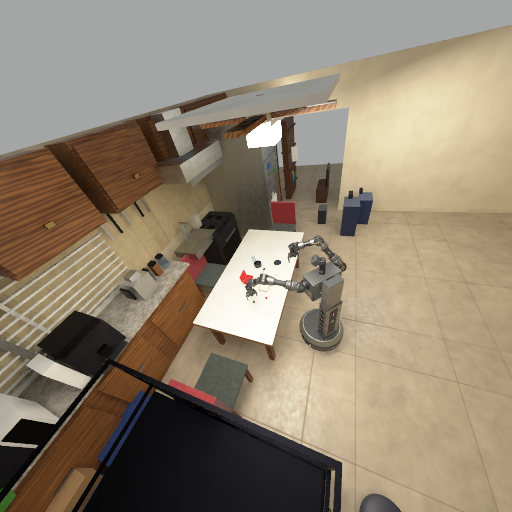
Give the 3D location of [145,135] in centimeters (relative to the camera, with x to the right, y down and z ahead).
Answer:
(-142.1, -155.0, 252.0)

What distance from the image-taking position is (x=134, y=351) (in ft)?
7.29

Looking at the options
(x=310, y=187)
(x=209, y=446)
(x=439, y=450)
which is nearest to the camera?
(x=209, y=446)

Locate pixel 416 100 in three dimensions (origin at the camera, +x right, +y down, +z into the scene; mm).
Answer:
(2617, -2536, 3195)

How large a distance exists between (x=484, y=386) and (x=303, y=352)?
1.86m

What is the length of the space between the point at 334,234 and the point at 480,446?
333.6 centimetres

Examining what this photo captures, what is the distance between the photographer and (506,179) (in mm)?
3486

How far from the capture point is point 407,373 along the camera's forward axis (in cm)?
226.4

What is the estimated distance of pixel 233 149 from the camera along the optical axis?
3.45 metres

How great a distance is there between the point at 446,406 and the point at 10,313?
428.7 cm

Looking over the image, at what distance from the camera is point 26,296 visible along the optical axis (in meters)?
1.87

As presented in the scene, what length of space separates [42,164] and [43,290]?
1.23m

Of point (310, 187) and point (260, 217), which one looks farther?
point (310, 187)

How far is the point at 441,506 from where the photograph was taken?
1.59m

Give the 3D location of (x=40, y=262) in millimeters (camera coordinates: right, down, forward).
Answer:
(-1805, 54, 1641)

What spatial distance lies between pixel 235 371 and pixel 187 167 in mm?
2525

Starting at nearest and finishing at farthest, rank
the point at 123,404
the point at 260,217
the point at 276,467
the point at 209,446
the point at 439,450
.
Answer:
the point at 276,467
the point at 209,446
the point at 439,450
the point at 123,404
the point at 260,217

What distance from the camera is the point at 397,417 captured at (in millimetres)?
2013

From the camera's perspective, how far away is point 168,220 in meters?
3.35

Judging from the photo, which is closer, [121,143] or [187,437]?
[187,437]

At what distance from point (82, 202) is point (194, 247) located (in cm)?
146.9

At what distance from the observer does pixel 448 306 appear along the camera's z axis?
2729mm

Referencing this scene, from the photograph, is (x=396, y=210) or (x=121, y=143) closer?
(x=121, y=143)
